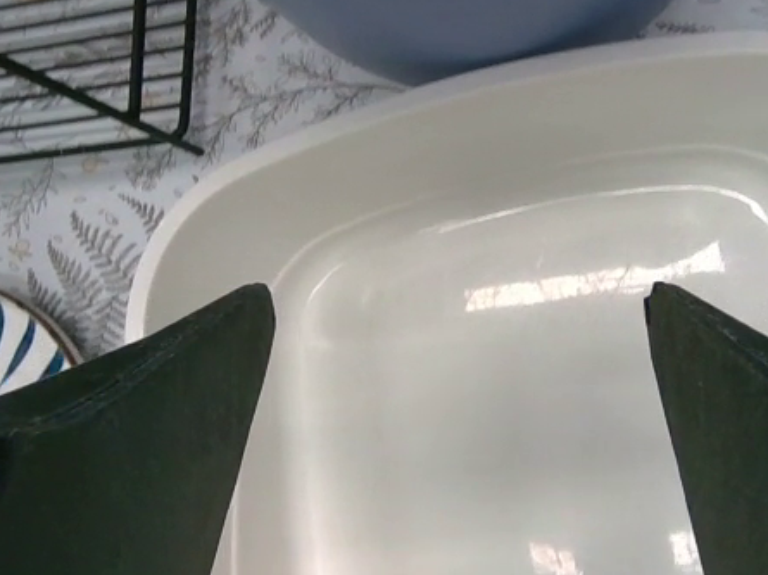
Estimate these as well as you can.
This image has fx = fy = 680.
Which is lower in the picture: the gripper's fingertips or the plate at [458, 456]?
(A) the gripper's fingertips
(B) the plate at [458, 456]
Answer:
B
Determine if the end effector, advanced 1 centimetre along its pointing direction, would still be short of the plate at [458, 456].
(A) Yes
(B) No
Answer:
A
